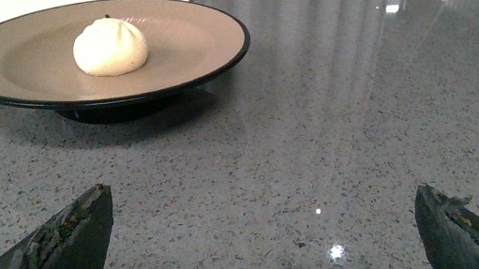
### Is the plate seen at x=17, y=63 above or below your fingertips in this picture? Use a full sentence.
In the picture, the plate seen at x=17, y=63 is above the fingertips.

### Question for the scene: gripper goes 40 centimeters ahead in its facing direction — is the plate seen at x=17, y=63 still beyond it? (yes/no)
no

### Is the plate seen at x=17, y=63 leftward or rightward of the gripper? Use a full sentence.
With respect to the fingers, the plate seen at x=17, y=63 is located on the left.

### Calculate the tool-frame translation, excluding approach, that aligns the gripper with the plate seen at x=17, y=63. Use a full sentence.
Aligning the claw with the plate seen at x=17, y=63 in the end effector's frame takes 17.7 centimeters to the left and 4.6 centimeters down.

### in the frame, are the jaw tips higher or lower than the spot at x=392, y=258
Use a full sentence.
The jaw tips are higher in the frame.

